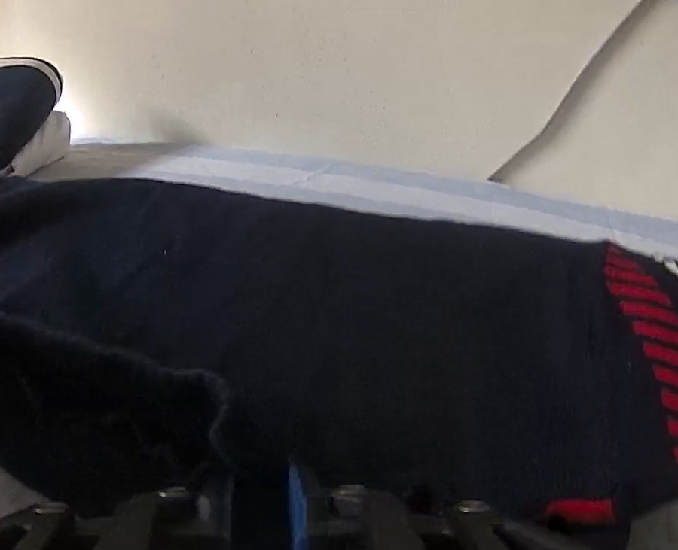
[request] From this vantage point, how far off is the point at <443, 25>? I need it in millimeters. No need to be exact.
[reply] 427
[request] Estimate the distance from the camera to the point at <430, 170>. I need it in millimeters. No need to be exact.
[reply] 487
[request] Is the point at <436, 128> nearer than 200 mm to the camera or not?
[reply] No.
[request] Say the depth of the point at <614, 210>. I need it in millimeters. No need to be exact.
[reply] 444
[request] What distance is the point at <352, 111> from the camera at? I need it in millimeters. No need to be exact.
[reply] 485
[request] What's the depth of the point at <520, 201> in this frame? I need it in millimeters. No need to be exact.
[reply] 461
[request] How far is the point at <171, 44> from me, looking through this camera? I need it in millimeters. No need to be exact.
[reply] 505
